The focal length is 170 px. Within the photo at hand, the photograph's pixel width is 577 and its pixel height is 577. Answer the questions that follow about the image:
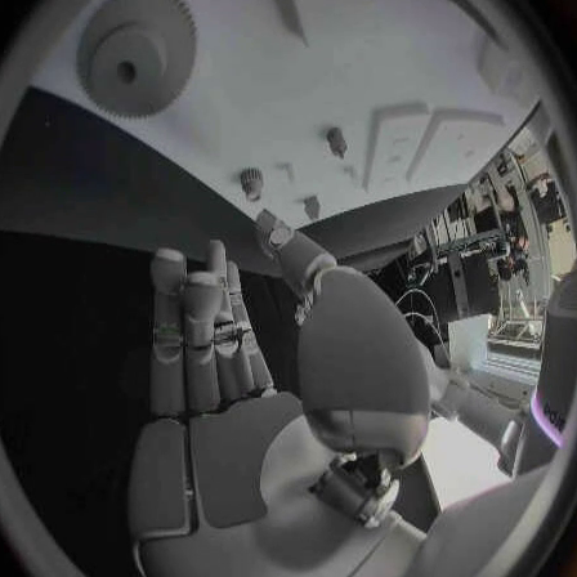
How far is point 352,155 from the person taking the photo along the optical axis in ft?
0.503

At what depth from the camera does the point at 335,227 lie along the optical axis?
0.363 metres

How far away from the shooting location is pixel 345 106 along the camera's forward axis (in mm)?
100

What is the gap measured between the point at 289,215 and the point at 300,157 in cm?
11.4

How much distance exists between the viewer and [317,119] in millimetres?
109

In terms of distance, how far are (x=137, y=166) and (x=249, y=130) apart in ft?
0.312

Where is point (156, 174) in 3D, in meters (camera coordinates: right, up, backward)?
(-0.114, 0.082, -0.112)

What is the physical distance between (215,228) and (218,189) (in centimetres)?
9.3

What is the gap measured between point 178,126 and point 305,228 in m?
0.273

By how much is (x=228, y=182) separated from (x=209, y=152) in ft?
0.135

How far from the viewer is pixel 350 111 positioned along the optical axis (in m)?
0.104

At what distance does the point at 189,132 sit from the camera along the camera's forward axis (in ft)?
0.296

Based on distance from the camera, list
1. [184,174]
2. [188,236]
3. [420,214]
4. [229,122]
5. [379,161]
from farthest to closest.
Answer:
1. [420,214]
2. [188,236]
3. [379,161]
4. [184,174]
5. [229,122]

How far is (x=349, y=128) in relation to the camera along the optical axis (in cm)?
12.1

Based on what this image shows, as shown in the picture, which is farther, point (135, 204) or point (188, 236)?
point (188, 236)

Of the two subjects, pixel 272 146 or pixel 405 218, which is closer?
pixel 272 146

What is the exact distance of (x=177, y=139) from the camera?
9.1cm

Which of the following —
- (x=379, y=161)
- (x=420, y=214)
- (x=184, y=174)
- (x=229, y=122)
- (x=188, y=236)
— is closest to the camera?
(x=229, y=122)

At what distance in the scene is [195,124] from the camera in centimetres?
8.7

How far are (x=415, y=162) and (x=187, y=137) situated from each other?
0.788 feet

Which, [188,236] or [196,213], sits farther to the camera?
[188,236]

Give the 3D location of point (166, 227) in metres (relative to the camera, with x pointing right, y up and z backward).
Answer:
(-0.163, 0.068, -0.194)

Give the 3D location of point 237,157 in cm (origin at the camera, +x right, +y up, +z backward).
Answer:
(-4.2, 9.0, -12.9)
